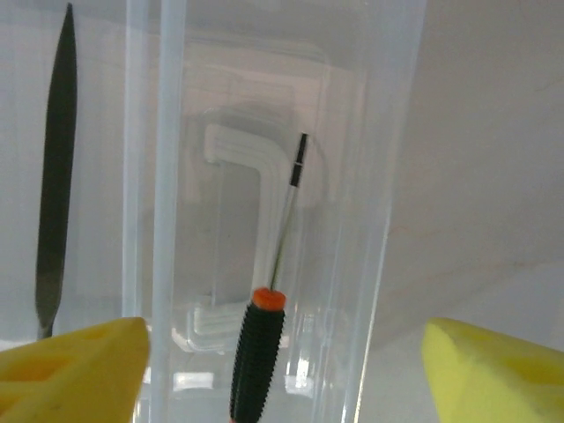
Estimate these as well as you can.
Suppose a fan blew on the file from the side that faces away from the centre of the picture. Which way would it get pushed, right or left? Right.
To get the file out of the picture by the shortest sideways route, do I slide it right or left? Left.
